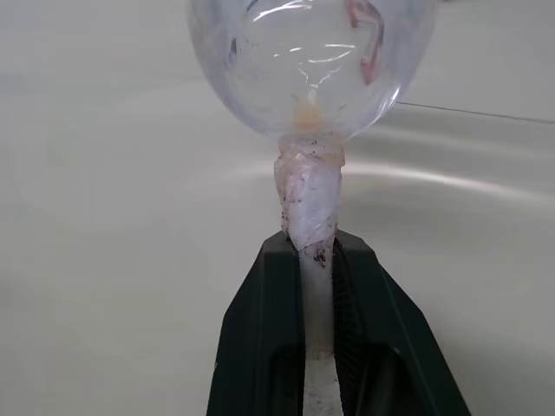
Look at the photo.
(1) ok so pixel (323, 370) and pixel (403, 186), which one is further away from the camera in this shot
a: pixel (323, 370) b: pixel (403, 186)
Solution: b
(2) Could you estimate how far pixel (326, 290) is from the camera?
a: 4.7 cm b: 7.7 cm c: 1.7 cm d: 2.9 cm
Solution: b
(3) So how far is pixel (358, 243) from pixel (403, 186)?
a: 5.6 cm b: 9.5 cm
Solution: b
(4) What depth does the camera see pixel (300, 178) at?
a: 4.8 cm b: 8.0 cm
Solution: b
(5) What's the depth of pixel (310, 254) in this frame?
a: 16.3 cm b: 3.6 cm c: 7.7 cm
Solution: c
